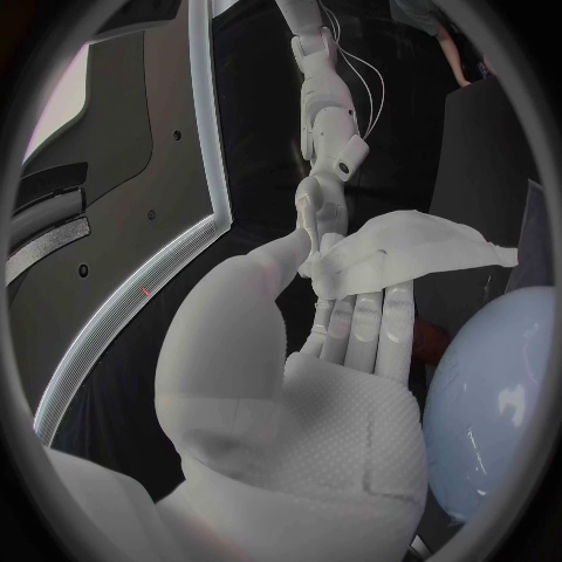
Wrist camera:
The camera is separated from the surface at (x=164, y=262) by 45.3 inches.
Straight-line distance, the surface at (x=237, y=176) to the surface at (x=382, y=191): 48.7 inches.
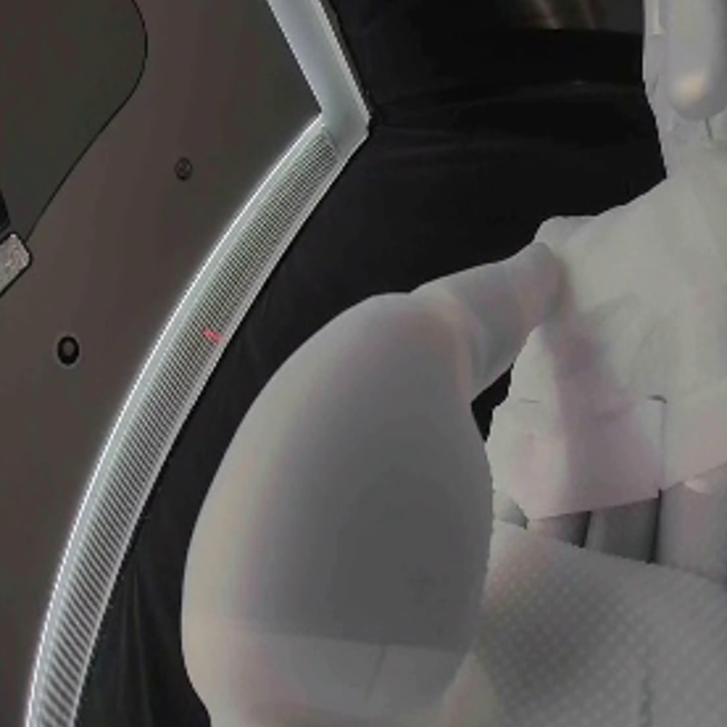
The camera is separated from the surface at (x=393, y=259) by 43.7 inches.
Straight-line distance, the surface at (x=393, y=259) to the surface at (x=346, y=138): 27.2 inches.
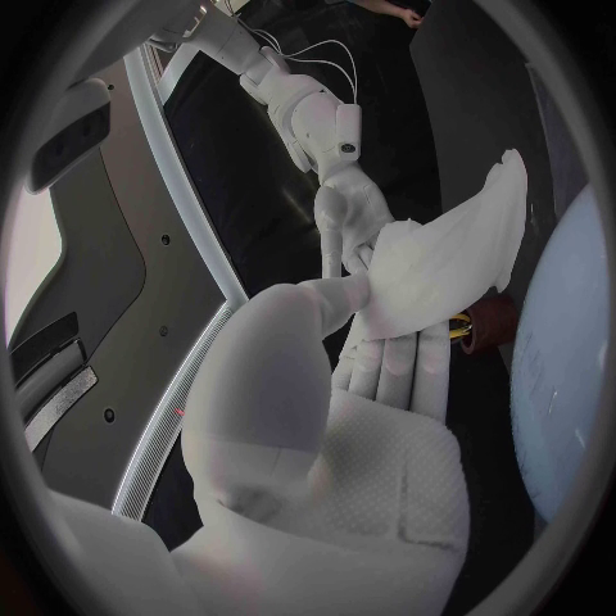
The camera is separated from the surface at (x=272, y=259) by 55.5 inches.
Straight-line distance, the surface at (x=211, y=267) to the surface at (x=170, y=367): 28.9 inches.
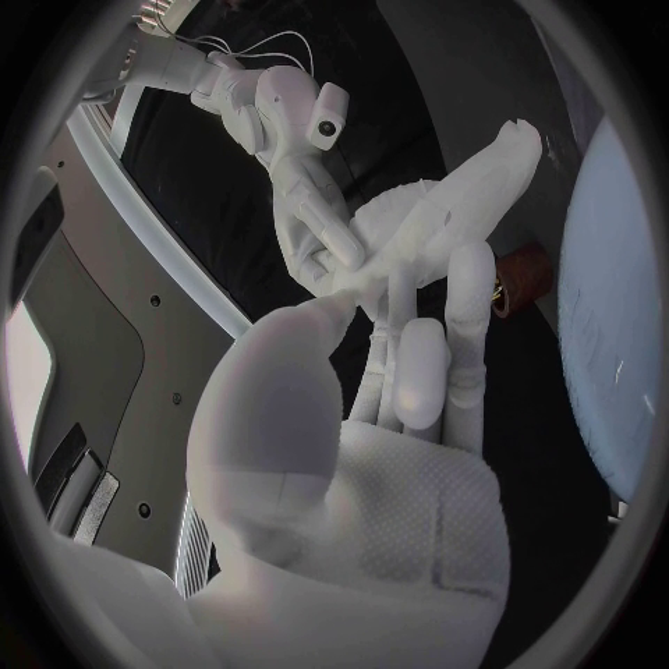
The camera is separated from the surface at (x=300, y=297) by 56.8 inches.
Straight-line distance, the surface at (x=265, y=187) to the surface at (x=300, y=297): 27.4 inches.
